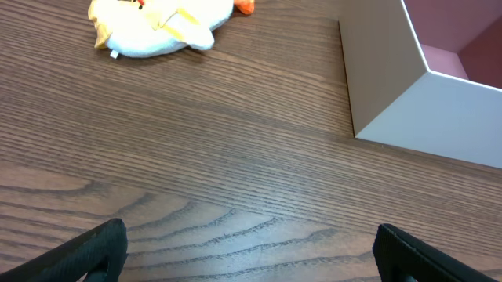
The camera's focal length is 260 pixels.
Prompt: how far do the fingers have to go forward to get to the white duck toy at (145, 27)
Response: Approx. 6.4 inches

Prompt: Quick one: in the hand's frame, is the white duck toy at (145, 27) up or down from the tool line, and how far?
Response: Up 2.6 inches

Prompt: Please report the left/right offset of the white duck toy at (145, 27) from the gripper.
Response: Left 3.5 inches

